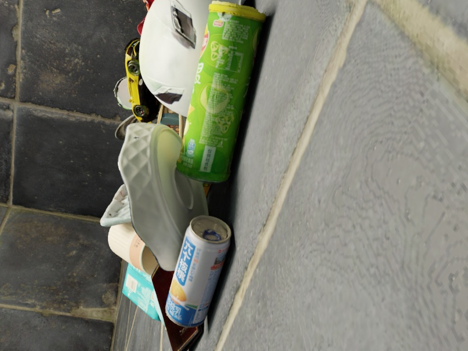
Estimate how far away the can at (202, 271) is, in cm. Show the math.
Opposite edges: (215, 217), (179, 325)
Actual span across the line of sight ≈ 13.6 cm
Span in pixels = √((215 − 179)² + (325 − 217)²) = 114 px
Focal length ≈ 530 px
Depth = focal length × actual span / span in pixels = 530 × 13.6 / 114 = 63.2 cm
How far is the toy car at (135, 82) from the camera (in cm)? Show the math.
Opposite edges: (127, 44), (151, 121)
Actual span across the line of sight ≈ 14.1 cm
Span in pixels = √((151 − 127)² + (121 − 44)²) = 81 px
Depth = focal length × actual span / span in pixels = 530 × 14.1 / 81 = 92.3 cm
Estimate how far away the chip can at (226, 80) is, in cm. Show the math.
Opposite edges: (238, 4), (201, 181)
Actual span across the line of sight ≈ 22.7 cm
Span in pixels = √((238 − 201)² + (181 − 4)²) = 181 px
Depth = focal length × actual span / span in pixels = 530 × 22.7 / 181 = 66.5 cm
